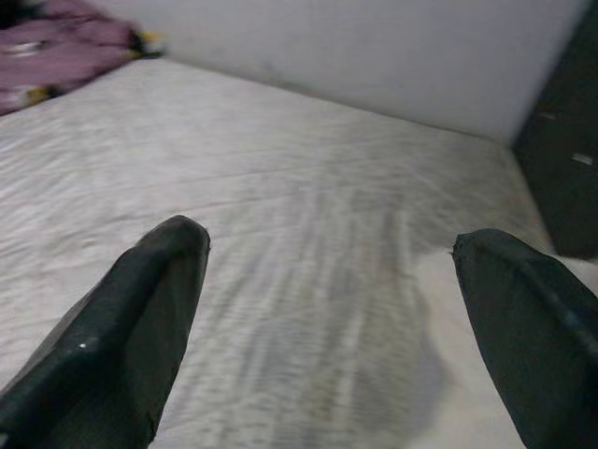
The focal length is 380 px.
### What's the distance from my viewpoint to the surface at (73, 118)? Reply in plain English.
The surface at (73, 118) has a depth from the camera of 37.1 in.

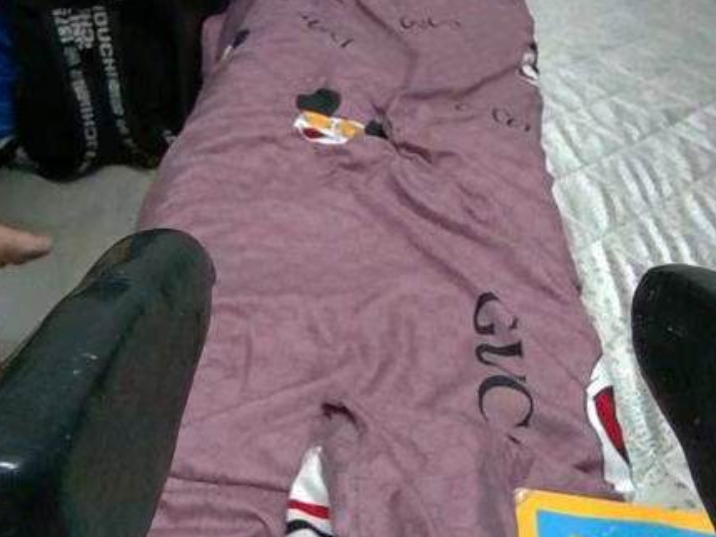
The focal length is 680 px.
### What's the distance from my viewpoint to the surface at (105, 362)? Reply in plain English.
The surface at (105, 362) has a depth from the camera of 2.6 in.

